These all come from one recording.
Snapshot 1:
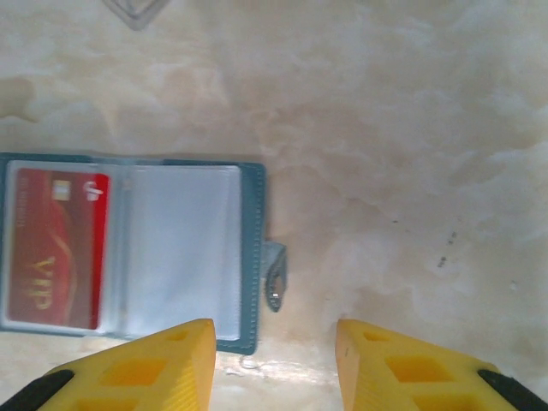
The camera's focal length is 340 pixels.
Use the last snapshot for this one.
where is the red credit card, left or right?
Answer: left
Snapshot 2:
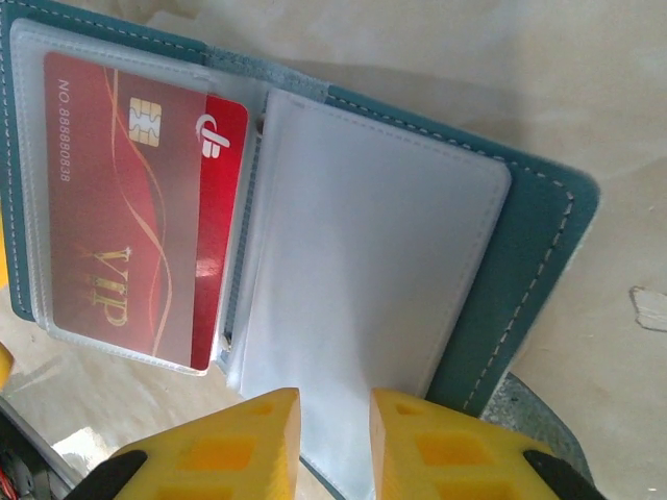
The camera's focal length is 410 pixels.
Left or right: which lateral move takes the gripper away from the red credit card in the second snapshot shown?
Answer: right
